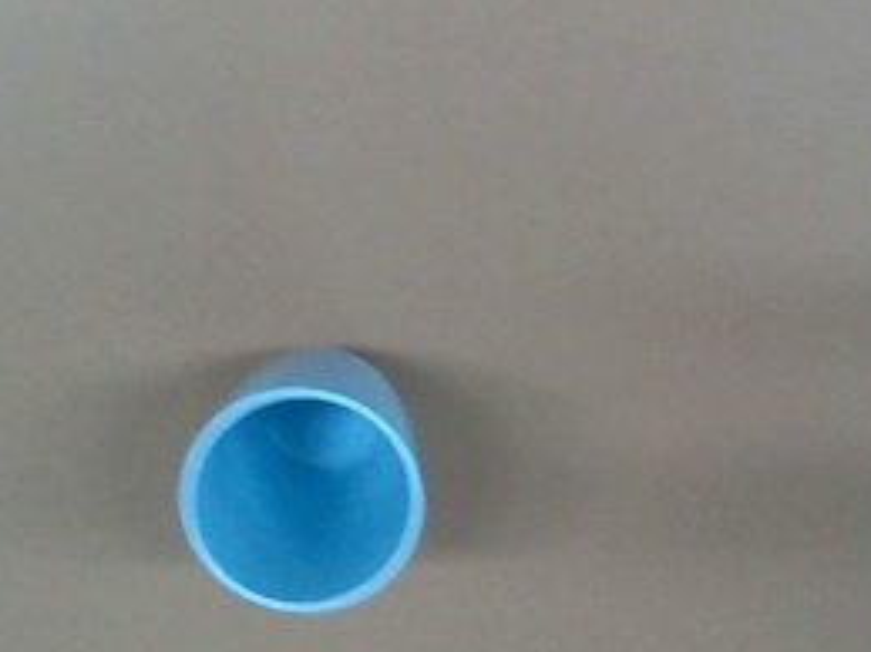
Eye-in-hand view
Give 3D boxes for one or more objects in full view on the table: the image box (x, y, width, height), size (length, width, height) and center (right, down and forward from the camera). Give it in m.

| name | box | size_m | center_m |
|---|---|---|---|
| blue cup | [178, 350, 249, 262] | [0.083, 0.076, 0.104] | [-0.046, 0.045, 0.483] |

